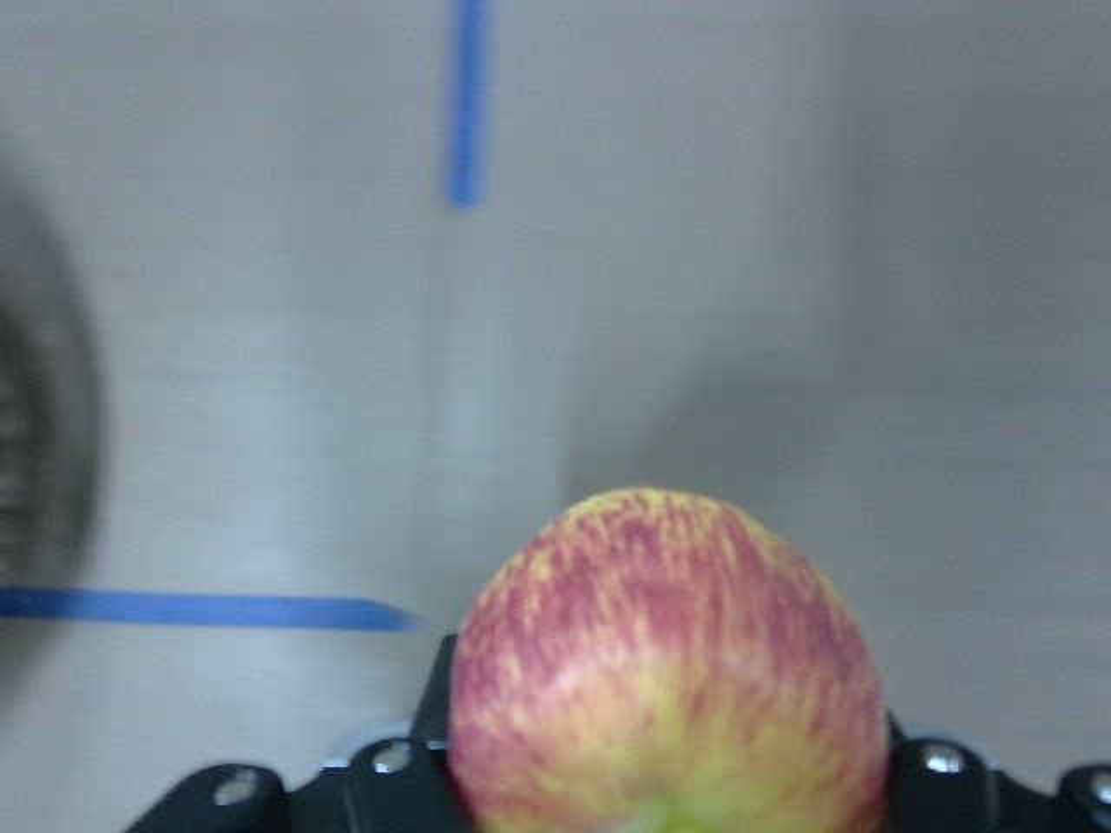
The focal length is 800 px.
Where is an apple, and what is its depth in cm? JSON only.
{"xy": [662, 672], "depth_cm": 9.2}
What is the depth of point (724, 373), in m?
0.211
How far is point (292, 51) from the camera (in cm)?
21.0
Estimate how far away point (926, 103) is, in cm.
20.5
